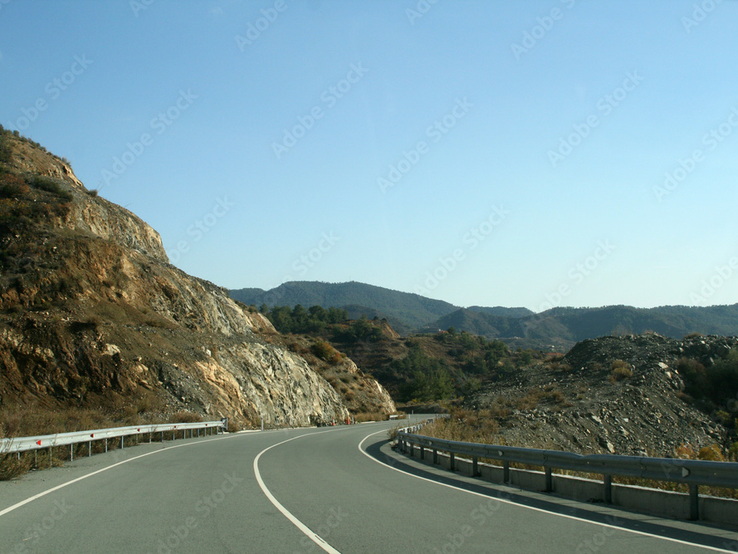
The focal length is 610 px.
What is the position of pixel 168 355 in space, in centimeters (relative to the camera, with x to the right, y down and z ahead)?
(-1280, 503, 3869)

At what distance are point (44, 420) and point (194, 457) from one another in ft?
16.8

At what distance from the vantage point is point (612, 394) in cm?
3060

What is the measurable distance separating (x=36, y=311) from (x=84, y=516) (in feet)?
102

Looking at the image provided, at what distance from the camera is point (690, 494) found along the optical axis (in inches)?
321

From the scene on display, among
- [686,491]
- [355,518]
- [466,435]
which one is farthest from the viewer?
[466,435]

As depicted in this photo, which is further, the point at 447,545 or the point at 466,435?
the point at 466,435

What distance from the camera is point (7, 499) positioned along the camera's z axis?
9.71 m

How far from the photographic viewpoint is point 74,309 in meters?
36.7

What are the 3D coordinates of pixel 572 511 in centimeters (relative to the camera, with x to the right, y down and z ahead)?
(300, 345, 897)

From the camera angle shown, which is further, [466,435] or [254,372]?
[254,372]

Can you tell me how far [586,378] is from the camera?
116ft

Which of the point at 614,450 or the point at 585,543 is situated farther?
the point at 614,450

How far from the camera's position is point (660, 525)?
784cm

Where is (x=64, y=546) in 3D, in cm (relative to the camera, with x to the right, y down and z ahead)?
(-330, 292, 658)

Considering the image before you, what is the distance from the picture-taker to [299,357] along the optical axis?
5655 centimetres

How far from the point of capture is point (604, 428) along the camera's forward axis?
27318 mm

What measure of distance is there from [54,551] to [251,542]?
79.9 inches

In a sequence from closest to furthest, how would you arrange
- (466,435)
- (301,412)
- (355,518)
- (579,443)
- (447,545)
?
(447,545) < (355,518) < (466,435) < (579,443) < (301,412)

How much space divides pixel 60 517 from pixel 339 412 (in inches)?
1922

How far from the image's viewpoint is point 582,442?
25815mm

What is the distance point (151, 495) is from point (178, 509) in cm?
160

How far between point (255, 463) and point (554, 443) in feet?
46.9
